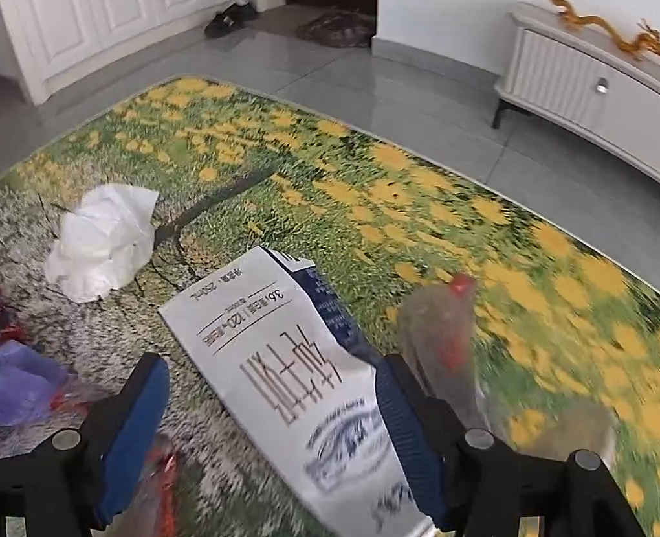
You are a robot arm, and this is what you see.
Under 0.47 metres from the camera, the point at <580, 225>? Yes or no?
no
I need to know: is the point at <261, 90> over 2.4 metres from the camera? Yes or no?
no
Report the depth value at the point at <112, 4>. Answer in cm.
Around 141.4 centimetres.
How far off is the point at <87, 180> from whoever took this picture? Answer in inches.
Maybe 10.3 inches.
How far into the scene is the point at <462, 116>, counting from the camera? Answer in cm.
Estimated at 123.9 centimetres.
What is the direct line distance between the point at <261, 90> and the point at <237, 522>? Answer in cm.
Roughly 142.8 centimetres in a straight line.
